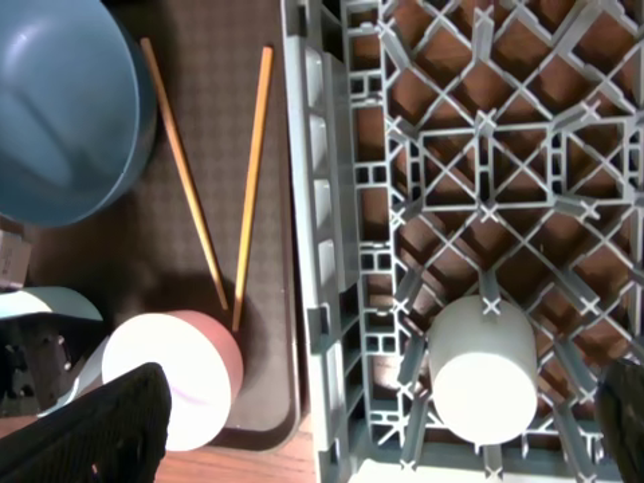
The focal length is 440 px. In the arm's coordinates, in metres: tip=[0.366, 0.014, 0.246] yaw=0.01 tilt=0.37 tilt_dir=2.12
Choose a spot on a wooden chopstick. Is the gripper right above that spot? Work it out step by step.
Wooden chopstick: pixel (168, 116)
Where the gripper would land: (441, 250)
Error right in the picture ≈ -0.235 m
Error up in the picture ≈ 0.108 m
Picture right, in the arm's axes = (cos(yaw), sin(yaw)) = (cos(0.01), sin(0.01)) = (1.000, 0.010)
Picture up, in the arm's axes = (-sin(yaw), cos(yaw)) = (-0.010, 1.000)
Move = error right × picture right + error up × picture up = -0.235 × (1.000, 0.010) + 0.108 × (-0.010, 1.000) = (-0.236, 0.106) m
New position = tip + move = (0.366, 0.014) + (-0.236, 0.106) = (0.130, 0.120) m
Length of the move = √((-0.236)² + 0.106²) = 0.259 m
Lined up (within 0.02 m)? 0.259 ≥ 0.02, so no
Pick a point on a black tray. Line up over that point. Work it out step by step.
Black tray: pixel (126, 256)
Where the gripper would land: (441, 250)
Error right in the picture ≈ -0.293 m
Error up in the picture ≈ -0.017 m
Picture right, in the arm's axes = (cos(yaw), sin(yaw)) = (cos(0.01), sin(0.01)) = (1.000, 0.010)
Picture up, in the arm's axes = (-sin(yaw), cos(yaw)) = (-0.010, 1.000)
Move = error right × picture right + error up × picture up = -0.293 × (1.000, 0.010) + (-0.017) × (-0.010, 1.000) = (-0.293, -0.020) m
New position = tip + move = (0.366, 0.014) + (-0.293, -0.020) = (0.073, -0.006) m
Length of the move = √((-0.293)² + (-0.020)²) = 0.294 m
Lined up to begin with (within 0.02 m)? 0.294 ≥ 0.02, so no
